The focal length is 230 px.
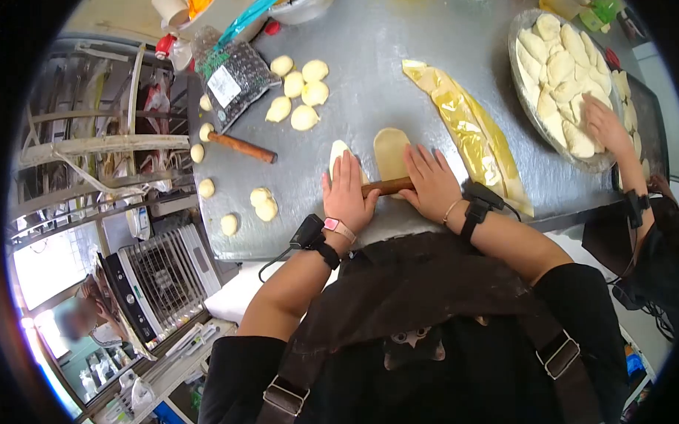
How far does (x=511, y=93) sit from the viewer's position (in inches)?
13.45

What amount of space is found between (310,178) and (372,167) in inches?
5.62

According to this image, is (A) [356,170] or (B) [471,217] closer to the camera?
(B) [471,217]

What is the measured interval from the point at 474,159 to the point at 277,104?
444 millimetres

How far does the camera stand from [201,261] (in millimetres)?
1323

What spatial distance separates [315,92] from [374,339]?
470 mm

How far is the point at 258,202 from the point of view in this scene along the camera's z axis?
1.759ft

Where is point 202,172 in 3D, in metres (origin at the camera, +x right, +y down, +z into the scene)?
(-0.425, -0.122, 0.610)

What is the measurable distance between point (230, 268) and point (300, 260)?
55.52 inches

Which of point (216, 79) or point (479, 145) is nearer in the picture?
point (479, 145)

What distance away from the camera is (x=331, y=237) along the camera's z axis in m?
0.417

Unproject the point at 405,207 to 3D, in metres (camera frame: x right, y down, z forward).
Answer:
(0.140, -0.009, 0.471)

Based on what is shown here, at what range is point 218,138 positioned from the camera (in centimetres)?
54.6

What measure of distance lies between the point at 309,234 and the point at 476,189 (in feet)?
1.123

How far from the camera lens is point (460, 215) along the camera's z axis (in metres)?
0.353

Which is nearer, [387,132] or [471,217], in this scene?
[471,217]

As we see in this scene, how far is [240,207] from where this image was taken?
23.03 inches

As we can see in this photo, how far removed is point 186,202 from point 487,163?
6.143ft

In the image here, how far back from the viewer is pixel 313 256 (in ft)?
1.291

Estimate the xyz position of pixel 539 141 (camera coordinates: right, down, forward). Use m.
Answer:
(0.440, -0.160, 0.341)

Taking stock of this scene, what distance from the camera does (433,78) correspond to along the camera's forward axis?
14.41 inches

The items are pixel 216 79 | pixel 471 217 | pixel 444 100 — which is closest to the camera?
pixel 471 217

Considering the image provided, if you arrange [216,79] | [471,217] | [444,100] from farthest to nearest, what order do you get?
1. [216,79]
2. [444,100]
3. [471,217]
